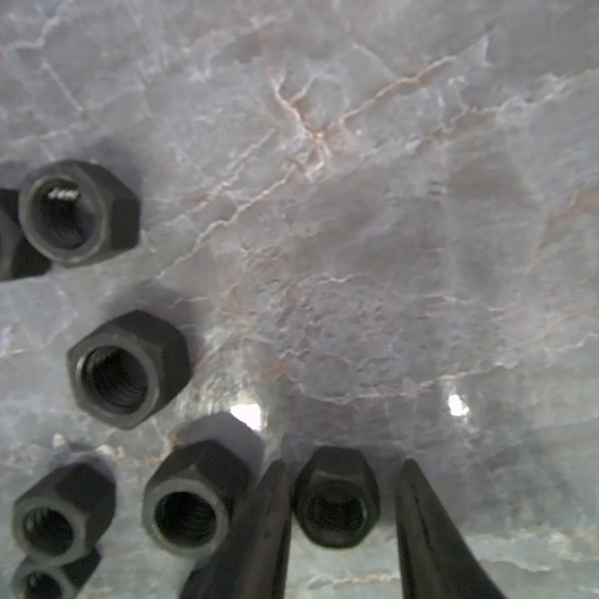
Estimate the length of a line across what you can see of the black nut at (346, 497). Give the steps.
True size ~ 2.2 cm
Opposite edges: (294, 497), (379, 497)
Size in pixels = 379 - 294 = 85 px
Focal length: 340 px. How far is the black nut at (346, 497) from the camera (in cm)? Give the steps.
Depth = focal length * true size / size in pixels = 340 * 2.2 / 85 = 8.8 cm
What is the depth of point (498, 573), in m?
0.100
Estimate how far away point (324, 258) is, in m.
0.085
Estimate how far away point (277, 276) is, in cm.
8.6
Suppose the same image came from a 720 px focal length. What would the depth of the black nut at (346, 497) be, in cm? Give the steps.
Depth = focal length * true size / size in pixels = 720 * 2.2 / 85 = 18.6 cm
